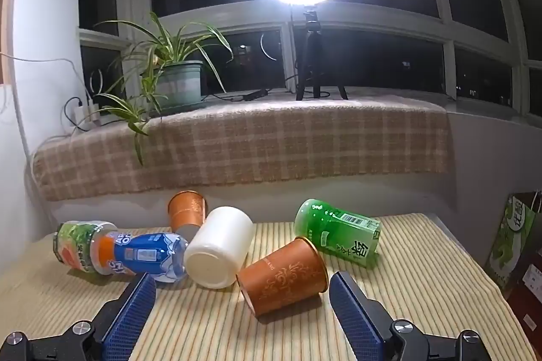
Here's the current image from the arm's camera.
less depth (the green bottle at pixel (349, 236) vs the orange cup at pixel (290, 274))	the orange cup
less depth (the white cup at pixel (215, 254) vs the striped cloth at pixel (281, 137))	the white cup
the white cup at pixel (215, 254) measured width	7cm
